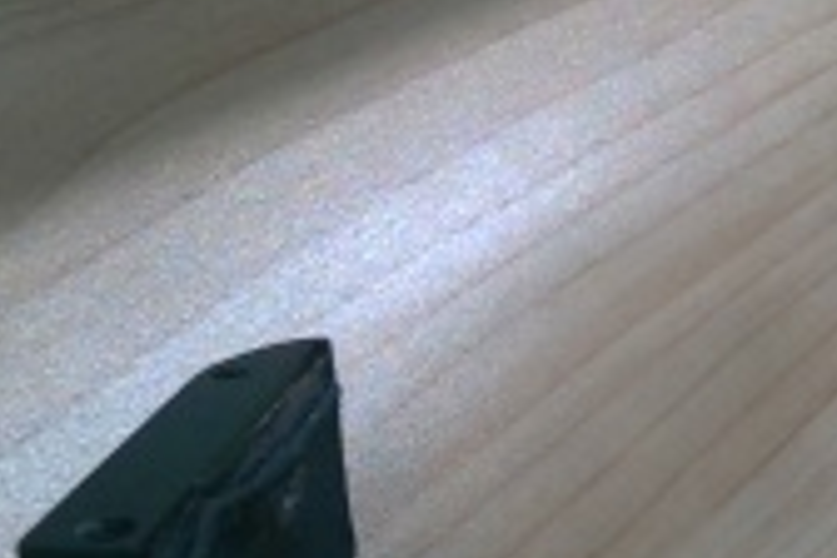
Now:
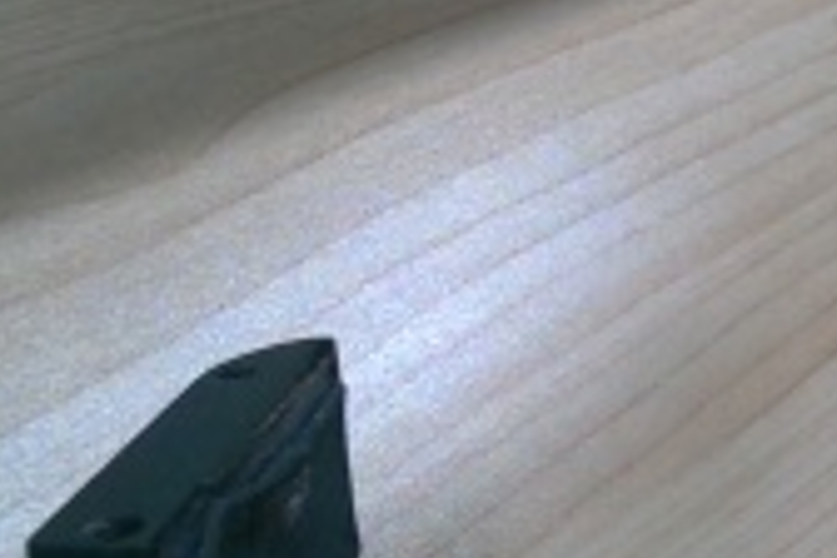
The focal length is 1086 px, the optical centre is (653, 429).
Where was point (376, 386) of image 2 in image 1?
hidden
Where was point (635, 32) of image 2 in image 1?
[588, 8]
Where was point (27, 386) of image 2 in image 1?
out of view
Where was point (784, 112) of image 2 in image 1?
[768, 98]
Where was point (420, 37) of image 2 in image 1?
[325, 30]
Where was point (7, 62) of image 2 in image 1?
out of view
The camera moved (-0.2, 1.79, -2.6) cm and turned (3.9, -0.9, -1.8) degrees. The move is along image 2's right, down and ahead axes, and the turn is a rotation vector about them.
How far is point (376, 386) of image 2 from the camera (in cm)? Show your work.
Same point in image 1: hidden, so can't triangulate
Estimated depth ≈ 13.9 cm
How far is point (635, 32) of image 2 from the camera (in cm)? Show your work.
Same point in image 1: (588, 8)
Lens distortion: small
Without the rotation = (588, 8) rotated by (-3.9, 0.9, 1.8) degrees = (618, 90)
Shift in y = 90 - 32 = 58 px
Pixels from centre = 90 - 429 = -339 px
Depth = (focal length × move down - pixels from centre × move ahead) / shift = (1086 × 1.79 - (-339) × (-2.6)) / 58 = (1943.94 - 881.4) / 58 = 1062.54 / 58 = 18.3 cm
